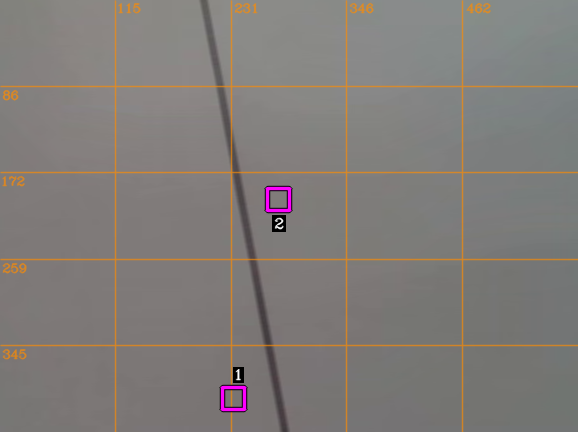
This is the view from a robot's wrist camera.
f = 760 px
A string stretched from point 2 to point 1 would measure 13 cm.
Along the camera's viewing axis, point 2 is 47 cm out.
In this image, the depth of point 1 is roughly 42 cm.
